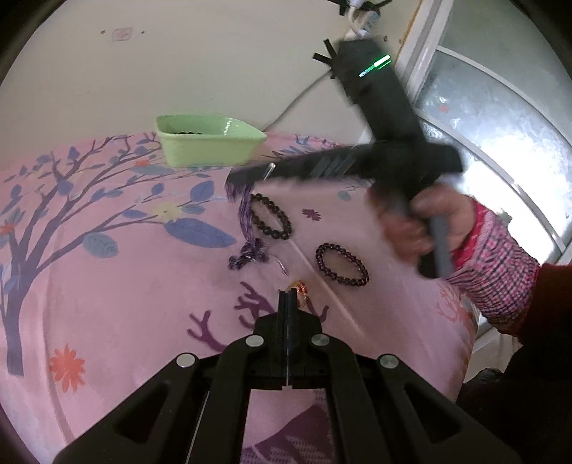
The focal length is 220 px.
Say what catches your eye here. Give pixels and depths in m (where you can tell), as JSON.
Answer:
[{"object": "window", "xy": [501, 118]}, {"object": "cream wall", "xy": [178, 54]}, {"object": "green tray", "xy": [209, 140], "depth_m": 0.265}, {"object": "white cable", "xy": [302, 92]}, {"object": "purple braided cord", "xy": [247, 228]}, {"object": "pink cloth", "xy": [106, 285], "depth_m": 0.123}]

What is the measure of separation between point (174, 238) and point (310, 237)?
0.145 meters

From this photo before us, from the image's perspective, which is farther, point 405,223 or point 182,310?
point 405,223

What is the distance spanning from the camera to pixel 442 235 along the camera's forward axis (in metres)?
0.159

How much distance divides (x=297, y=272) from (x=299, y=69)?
0.482 m

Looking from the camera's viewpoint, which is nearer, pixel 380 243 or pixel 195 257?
pixel 195 257

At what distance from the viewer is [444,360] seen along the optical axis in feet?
0.570

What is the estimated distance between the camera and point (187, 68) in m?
0.279

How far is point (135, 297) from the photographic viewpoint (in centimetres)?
12.9

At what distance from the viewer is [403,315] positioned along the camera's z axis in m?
0.205

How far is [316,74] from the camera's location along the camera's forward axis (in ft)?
1.415

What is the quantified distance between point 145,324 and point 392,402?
14.7 centimetres

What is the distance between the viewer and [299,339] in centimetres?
8.1

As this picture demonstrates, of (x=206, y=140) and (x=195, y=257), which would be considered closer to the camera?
(x=195, y=257)

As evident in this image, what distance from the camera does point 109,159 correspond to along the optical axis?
0.800 feet

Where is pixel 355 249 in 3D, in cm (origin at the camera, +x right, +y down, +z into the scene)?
(8.4, 0.8, 26.1)

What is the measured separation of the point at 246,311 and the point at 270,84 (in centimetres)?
47.5

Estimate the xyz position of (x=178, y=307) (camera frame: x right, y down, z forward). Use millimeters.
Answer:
(-77, 46, 139)
